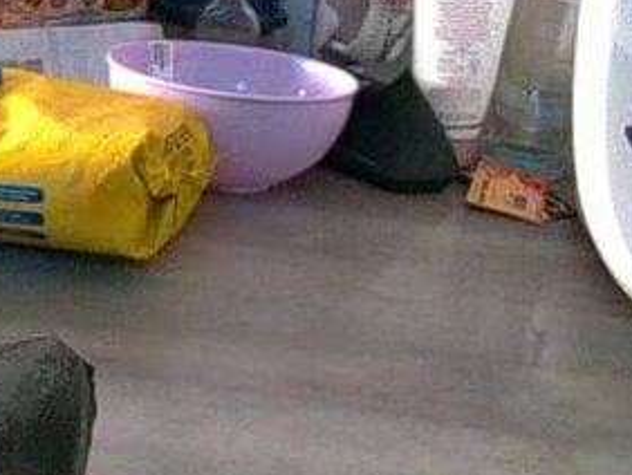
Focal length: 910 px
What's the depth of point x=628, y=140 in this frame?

0.386 m

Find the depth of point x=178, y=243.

0.427 m

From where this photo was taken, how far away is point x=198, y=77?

0.562 m

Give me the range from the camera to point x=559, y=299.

0.432 m

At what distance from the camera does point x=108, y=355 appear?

0.324 m

